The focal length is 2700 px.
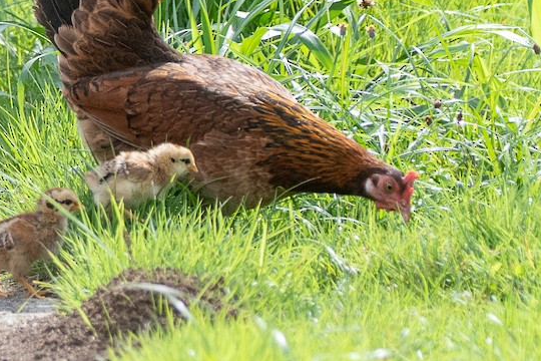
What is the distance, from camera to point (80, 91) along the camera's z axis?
363 inches

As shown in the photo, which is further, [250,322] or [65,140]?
[65,140]

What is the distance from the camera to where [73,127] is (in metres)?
9.93

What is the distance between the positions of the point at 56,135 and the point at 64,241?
1382mm

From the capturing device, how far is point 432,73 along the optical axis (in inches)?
398

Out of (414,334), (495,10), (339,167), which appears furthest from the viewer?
(495,10)

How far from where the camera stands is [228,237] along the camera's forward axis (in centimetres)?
813

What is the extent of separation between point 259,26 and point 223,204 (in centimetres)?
159

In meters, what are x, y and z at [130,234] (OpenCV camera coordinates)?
(-0.42, 0.16, 8.18)

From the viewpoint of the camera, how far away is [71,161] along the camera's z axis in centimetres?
952

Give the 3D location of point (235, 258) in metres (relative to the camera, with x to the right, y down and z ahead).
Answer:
(-0.10, 0.22, 7.81)

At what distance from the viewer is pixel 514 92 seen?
32.5 feet

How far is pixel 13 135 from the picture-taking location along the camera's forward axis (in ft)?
32.6

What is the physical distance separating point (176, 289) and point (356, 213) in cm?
165

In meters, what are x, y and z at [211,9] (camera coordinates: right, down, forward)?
(-0.23, -0.67, 10.58)

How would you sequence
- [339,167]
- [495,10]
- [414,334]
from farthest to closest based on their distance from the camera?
1. [495,10]
2. [339,167]
3. [414,334]

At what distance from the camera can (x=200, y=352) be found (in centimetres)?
639

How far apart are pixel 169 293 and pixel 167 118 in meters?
1.84

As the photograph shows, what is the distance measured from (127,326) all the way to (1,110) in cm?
303

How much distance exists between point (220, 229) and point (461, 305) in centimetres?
96

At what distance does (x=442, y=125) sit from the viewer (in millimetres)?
9553

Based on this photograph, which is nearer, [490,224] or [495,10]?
[490,224]
